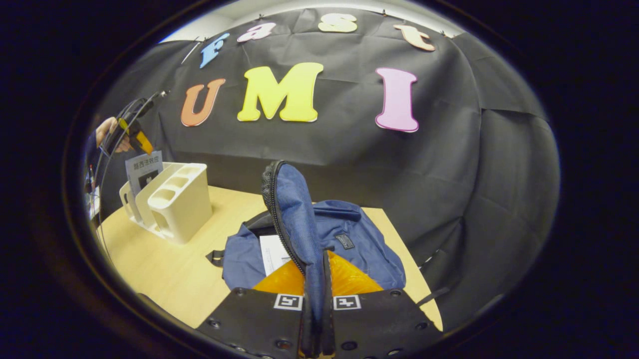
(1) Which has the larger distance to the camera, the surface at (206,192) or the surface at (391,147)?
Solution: surface at (391,147)
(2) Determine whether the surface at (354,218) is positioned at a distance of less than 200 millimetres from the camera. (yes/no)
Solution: No
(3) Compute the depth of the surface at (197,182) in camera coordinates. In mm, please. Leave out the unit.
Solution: 371
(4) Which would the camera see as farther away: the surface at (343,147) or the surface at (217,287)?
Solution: surface at (343,147)
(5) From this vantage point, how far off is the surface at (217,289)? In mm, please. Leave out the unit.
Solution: 242
